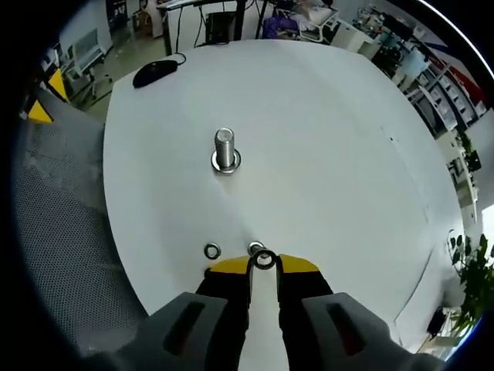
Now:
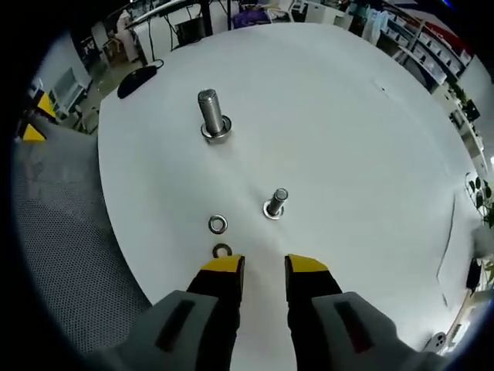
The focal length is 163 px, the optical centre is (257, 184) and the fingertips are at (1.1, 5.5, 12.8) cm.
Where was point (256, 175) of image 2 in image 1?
[253, 215]
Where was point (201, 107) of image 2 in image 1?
[216, 145]
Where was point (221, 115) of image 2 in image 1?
[232, 151]
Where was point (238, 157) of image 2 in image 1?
[240, 194]
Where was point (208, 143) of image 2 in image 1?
[215, 172]
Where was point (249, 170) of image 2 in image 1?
[248, 209]
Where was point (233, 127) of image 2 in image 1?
[241, 161]
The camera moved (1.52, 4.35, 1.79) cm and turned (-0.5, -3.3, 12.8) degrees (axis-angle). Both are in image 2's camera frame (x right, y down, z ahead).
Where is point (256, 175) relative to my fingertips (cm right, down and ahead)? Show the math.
In image 1: (253, 215)
Lens distortion: small
With the camera's turn undone = (253, 215) rotated by (0.5, 3.3, -12.8) degrees = (269, 213)
Parallax in y = 213 - 175 = 38 px
Pixels from centre = 213 - 184 = 29 px
Depth = (focal length * move down - pixels from centre * move ahead) / parallax = (163 * 4.35 - 29 * 1.79) / 38 = (709.05 - 51.91) / 38 = 657.14 / 38 = 17.3 cm
Right of the camera = (x - centre x) * depth / focal length = (256 - 257) * 17.3 / 163 = -0.1 cm
Down from the camera = (y - centre y) * depth / focal length = (175 - 184) * 17.3 / 163 = -1.0 cm
Offset = (right, down, depth) - fingertips = (-0.1, -1.0, 17.3) - (1.1, 5.5, 12.8) = (-1.2, -6.5, 4.5) cm
Would closing now pinch that exact spot? no
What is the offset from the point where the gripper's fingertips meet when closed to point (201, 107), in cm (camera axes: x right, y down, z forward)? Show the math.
In image 1: (216, 145)
Lens distortion: too large to triangulate
Depth ≈ 14.1 cm
Right of the camera ≈ -5.6 cm
Down from the camera ≈ -7.6 cm
Offset = (right, down, depth) - fingertips = (-5.6, -7.6, 14.1) - (1.1, 5.5, 12.8) = (-6.7, -13.1, 1.3) cm
Would closing now pinch that exact spot? no
